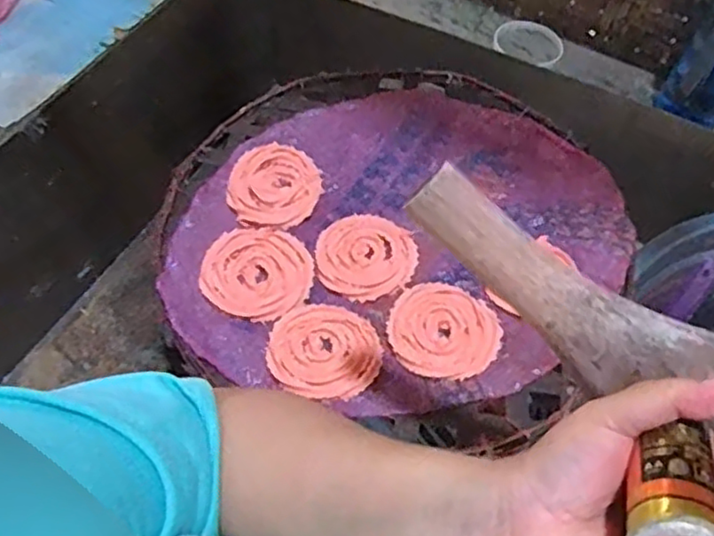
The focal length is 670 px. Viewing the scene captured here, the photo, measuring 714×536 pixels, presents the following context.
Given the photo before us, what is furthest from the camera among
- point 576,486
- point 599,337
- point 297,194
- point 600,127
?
point 600,127

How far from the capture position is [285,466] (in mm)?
328

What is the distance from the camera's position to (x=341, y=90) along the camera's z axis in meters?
0.659

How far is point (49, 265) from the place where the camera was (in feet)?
2.242

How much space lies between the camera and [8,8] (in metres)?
0.660

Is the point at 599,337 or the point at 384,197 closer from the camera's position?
the point at 599,337

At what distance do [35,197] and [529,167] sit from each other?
456mm

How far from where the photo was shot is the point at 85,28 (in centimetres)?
64.2

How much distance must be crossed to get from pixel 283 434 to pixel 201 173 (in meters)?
0.321

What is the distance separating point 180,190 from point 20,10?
0.269 m

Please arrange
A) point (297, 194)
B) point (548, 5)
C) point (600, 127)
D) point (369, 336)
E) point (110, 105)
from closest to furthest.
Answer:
1. point (369, 336)
2. point (297, 194)
3. point (110, 105)
4. point (600, 127)
5. point (548, 5)

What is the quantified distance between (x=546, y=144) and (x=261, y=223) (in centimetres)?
26.9

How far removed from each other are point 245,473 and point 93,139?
44.3 cm

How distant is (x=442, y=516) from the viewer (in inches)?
11.38

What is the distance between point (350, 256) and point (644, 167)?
1.319 feet

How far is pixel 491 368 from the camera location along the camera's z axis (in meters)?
0.492

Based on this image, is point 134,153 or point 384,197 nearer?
point 384,197

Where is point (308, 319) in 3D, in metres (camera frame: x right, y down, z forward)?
(-0.037, 0.039, 0.508)

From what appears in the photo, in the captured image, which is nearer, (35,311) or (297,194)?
(297,194)

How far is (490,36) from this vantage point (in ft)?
2.872

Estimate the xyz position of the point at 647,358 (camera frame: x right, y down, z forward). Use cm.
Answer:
(12.8, 4.0, 29.5)

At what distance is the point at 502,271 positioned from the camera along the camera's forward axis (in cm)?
29.7

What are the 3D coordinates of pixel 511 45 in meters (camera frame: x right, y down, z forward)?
(0.199, -0.287, 0.867)
